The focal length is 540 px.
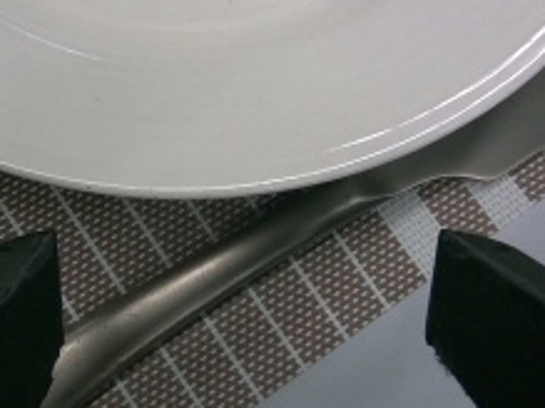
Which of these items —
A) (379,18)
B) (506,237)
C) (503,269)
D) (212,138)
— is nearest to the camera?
(503,269)

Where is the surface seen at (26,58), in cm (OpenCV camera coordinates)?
(-5.0, -3.0, 10.6)

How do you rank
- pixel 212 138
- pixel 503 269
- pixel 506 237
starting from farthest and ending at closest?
1. pixel 506 237
2. pixel 212 138
3. pixel 503 269

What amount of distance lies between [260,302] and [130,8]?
78 millimetres

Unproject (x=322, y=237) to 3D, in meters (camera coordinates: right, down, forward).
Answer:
(0.012, 0.009, 0.139)

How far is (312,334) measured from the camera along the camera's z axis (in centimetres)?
13.5

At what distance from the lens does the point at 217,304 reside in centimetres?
13.3

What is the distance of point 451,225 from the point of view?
14.5cm

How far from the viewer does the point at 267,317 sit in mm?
134

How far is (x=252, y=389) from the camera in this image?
131 mm

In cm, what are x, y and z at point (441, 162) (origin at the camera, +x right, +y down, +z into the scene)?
(4.2, -1.0, 14.5)

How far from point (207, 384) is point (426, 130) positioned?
0.076 meters

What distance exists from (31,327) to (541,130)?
133mm

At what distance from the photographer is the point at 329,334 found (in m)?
0.136

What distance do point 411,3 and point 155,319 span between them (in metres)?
0.094

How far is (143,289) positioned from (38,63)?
0.057 m

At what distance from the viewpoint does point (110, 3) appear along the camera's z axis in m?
0.126

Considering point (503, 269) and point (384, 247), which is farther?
point (384, 247)

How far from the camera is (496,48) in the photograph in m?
0.116

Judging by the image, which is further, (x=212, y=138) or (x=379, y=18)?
(x=379, y=18)

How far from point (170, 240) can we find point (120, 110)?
39 millimetres

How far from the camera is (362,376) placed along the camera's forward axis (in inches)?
5.33

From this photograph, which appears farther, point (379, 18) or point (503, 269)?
point (379, 18)
